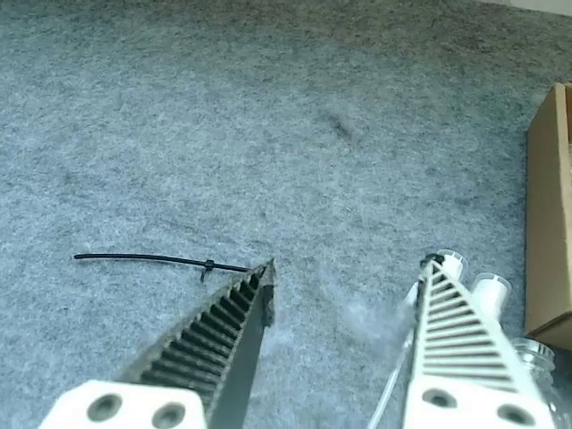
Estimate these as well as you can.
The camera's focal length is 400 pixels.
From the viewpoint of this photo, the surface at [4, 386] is 191 mm away.
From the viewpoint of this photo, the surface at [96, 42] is 328 mm away.
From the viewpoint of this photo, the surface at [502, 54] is 319 mm away.
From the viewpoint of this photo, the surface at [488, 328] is 96 mm away.
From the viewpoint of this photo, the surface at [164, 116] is 284 mm away.
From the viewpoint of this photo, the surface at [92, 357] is 198 mm away.
